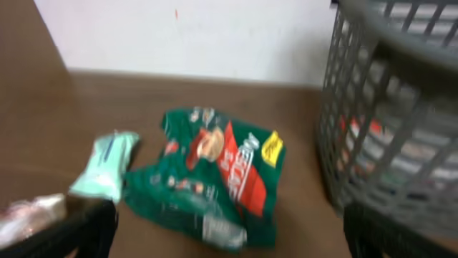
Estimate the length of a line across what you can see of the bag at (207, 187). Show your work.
Actual size ≈ 18.9 cm
Edges: (190, 236), (233, 118)
Apparent size = √((233 - 190)² + (236 - 118)²) = 126 px
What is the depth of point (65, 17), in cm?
57.1
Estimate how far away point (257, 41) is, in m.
0.564
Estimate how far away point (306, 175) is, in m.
0.409
